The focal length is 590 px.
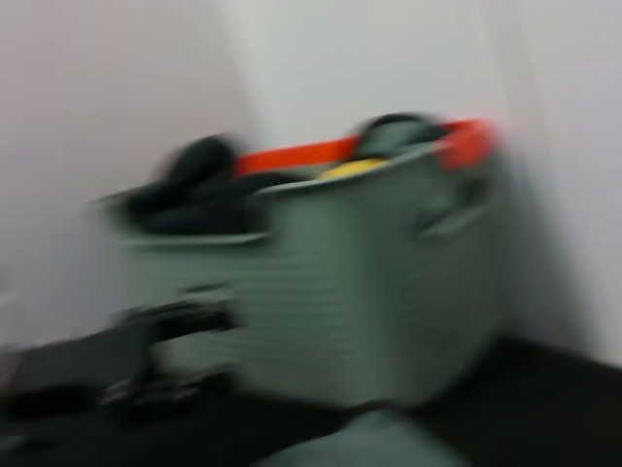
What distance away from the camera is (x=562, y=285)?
55.5cm

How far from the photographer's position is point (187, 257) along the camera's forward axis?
0.497 metres

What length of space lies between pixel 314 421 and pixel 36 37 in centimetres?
53.6

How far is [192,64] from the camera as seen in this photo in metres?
0.784

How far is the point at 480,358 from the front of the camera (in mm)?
520

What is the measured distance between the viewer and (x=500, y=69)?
0.530m

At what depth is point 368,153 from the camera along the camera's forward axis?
61.4cm

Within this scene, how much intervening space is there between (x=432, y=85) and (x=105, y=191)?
0.411 meters

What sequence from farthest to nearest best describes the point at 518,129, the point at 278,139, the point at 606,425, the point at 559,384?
1. the point at 278,139
2. the point at 518,129
3. the point at 559,384
4. the point at 606,425

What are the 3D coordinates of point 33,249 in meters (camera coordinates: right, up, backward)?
(-0.329, -0.016, -0.688)

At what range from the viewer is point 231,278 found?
0.475 meters

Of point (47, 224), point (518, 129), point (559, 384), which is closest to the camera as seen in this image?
point (559, 384)

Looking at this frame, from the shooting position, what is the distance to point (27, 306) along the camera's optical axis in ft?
2.267

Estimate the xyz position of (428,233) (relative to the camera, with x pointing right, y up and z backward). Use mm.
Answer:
(86, 1, -458)

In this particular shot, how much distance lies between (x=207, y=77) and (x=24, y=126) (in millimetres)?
238

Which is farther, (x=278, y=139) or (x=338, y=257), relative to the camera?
(x=278, y=139)

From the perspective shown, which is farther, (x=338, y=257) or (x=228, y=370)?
(x=228, y=370)

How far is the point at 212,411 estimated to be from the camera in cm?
51.9

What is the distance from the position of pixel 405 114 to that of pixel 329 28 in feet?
0.486

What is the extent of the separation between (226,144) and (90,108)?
22.9 cm

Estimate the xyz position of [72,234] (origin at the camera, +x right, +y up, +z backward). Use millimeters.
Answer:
(-293, 1, -709)

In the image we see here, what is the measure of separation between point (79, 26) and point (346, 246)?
1.619 feet
